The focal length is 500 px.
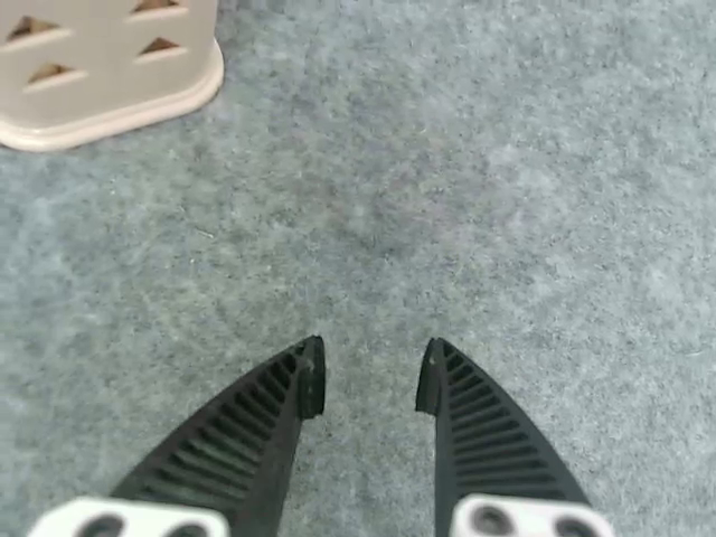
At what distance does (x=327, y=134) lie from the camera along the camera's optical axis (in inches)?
6.79

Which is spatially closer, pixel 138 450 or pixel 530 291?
pixel 138 450

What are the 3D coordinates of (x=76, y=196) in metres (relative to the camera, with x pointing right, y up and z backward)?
(-0.083, 0.021, -0.144)

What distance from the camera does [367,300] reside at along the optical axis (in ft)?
0.54

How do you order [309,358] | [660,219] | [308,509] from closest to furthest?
[309,358] → [308,509] → [660,219]

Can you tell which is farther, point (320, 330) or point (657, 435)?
point (657, 435)

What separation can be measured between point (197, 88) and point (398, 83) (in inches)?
2.81

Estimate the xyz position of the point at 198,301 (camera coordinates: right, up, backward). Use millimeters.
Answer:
(-50, -9, -147)

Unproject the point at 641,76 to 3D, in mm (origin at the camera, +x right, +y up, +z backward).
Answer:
(122, 87, -228)

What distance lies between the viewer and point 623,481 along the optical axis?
17.7 centimetres

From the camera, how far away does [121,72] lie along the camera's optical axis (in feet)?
0.44

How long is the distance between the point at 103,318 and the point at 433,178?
0.377ft

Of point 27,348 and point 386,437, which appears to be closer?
point 27,348

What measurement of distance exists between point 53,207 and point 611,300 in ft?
0.62

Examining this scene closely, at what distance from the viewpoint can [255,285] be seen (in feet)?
0.50

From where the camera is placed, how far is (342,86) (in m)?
0.18

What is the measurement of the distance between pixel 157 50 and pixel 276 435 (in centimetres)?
10.2

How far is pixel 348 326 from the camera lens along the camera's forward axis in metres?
0.16

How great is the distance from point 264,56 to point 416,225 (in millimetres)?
77

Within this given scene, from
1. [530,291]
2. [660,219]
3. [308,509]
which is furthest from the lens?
[660,219]

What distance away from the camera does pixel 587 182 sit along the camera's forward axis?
20.4cm

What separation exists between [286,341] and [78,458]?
0.06 metres

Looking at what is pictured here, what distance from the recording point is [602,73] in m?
0.22
